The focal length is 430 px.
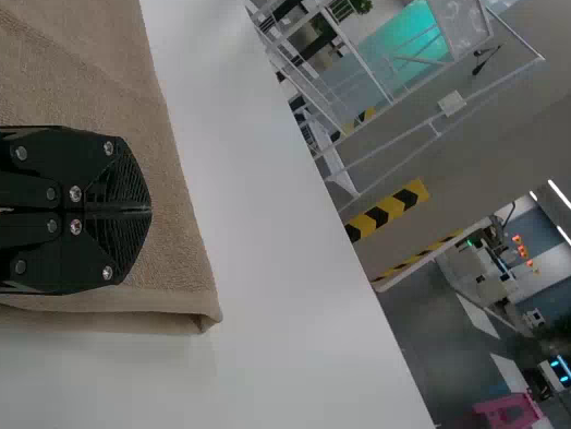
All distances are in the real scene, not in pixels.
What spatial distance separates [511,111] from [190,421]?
7.639ft

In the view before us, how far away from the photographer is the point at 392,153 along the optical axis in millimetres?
2471

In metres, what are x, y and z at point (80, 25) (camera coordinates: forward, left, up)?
(0.322, 0.155, 0.143)

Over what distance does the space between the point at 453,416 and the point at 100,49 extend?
3536 millimetres

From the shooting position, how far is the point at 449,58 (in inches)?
98.06

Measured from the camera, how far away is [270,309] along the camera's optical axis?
0.35 m

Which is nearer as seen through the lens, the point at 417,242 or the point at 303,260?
the point at 303,260

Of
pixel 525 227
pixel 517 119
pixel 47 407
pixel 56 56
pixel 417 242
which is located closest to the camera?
pixel 47 407

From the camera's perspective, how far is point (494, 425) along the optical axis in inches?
142.56

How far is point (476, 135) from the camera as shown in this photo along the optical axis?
7.211ft

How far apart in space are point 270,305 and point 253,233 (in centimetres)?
7.7

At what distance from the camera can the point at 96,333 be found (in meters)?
0.21

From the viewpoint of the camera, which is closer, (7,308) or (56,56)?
(7,308)

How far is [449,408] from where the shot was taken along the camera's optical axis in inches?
124.93

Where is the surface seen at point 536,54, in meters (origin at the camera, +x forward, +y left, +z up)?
(1.924, -1.155, 0.739)

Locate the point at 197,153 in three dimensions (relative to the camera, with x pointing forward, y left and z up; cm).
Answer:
(40.4, 8.2, 5.8)

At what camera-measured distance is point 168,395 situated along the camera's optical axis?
0.22 meters

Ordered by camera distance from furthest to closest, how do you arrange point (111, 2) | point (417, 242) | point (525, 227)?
point (525, 227), point (417, 242), point (111, 2)

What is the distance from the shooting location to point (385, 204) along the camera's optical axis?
238.5 centimetres

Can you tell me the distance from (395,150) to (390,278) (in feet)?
3.69

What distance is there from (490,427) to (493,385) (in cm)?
126.1

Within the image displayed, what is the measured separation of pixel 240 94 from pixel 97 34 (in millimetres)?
286

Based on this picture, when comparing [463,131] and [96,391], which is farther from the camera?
[463,131]
